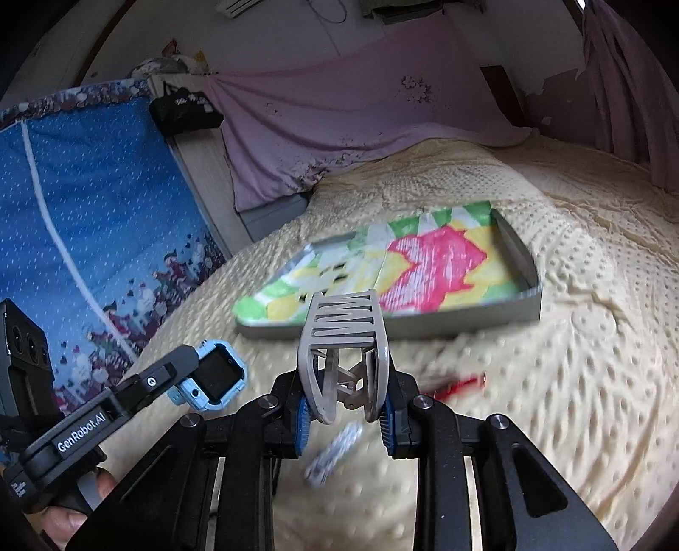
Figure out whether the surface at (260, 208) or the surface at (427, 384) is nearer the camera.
surface at (427, 384)
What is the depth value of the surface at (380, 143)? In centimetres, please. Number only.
118.1
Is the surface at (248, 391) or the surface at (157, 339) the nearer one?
surface at (248, 391)
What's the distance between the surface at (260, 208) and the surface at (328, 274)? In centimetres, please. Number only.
119.3
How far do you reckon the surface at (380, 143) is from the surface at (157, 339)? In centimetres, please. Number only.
126.6
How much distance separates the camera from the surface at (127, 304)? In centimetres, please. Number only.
71.6
